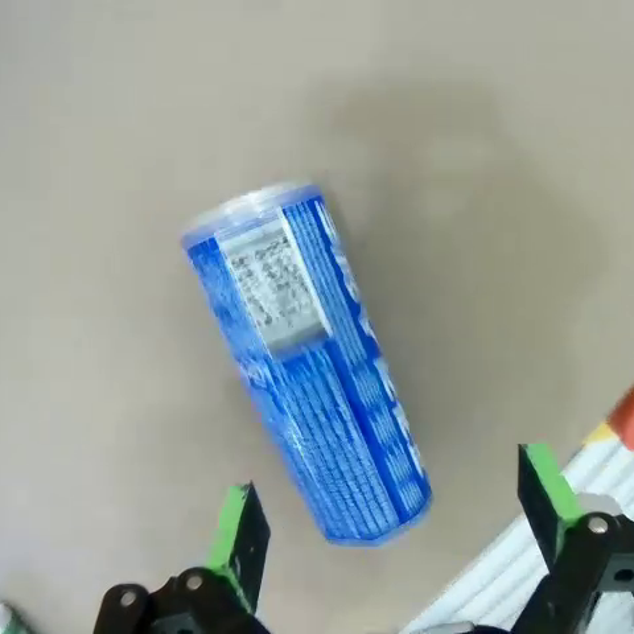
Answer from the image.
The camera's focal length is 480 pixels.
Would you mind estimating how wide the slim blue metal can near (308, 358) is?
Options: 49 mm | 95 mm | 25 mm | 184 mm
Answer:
49 mm
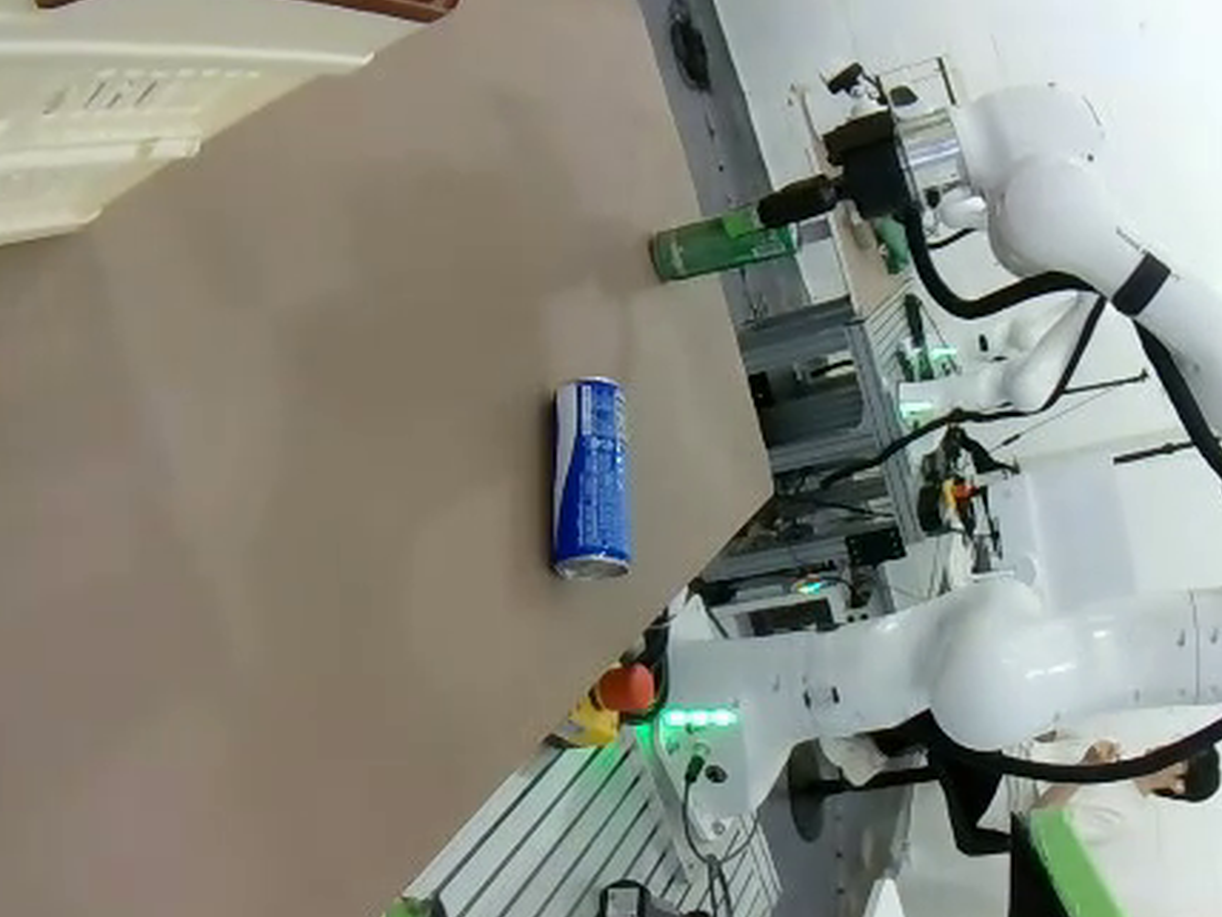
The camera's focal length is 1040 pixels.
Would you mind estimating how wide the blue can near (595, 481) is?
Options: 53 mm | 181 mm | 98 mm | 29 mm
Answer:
53 mm
